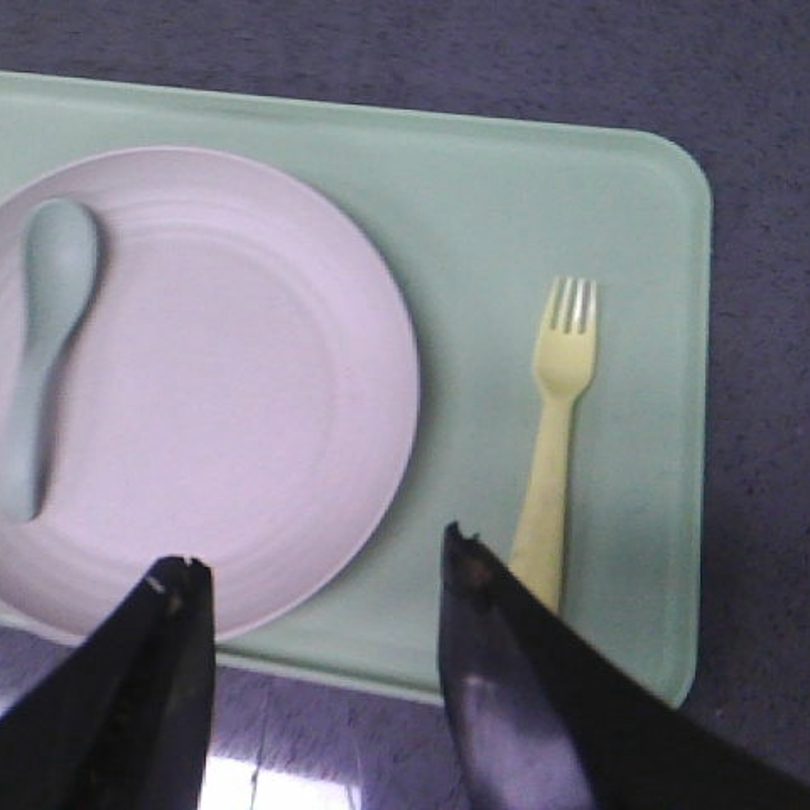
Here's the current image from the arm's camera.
Gripper tips nearest to the plate at (235, 412) or the tray at (478, 210)?
The plate.
How far left/right must the TCP travel to sit in line with the grey-green spoon at (63, 240) in centimeters?
11.8 centimeters left.
How far away from the fingertips is the fork at (566, 350) in centimeters?
27.9 centimeters.
How far does the arm still need to advance before the fingertips are even with the grey-green spoon at (63, 240) in centimeters?
28.7 centimeters.
